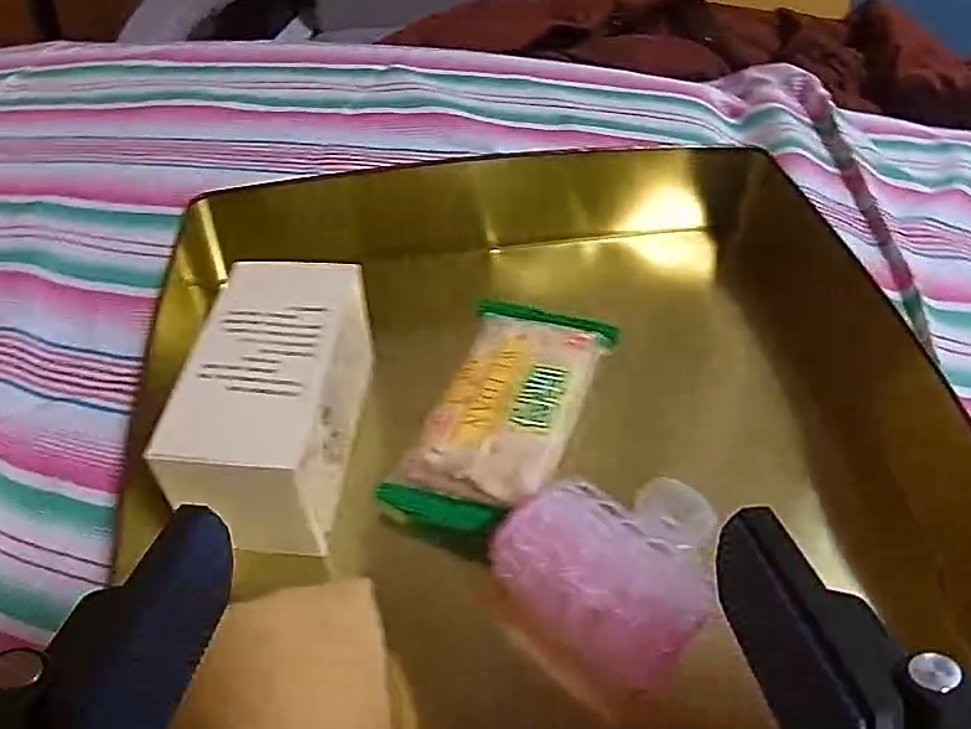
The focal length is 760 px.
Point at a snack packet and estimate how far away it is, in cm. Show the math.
Position in the image: (499, 430)
Opposite edges: (447, 388), (563, 452)
Size in the image = √((563 - 447)² + (452 - 388)²) = 132 px
True size ≈ 4.9 cm
Depth = focal length × true size / size in the image = 760 × 4.9 / 132 = 28.2 cm
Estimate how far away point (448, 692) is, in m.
0.214
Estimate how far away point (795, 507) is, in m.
0.262
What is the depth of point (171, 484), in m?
0.223
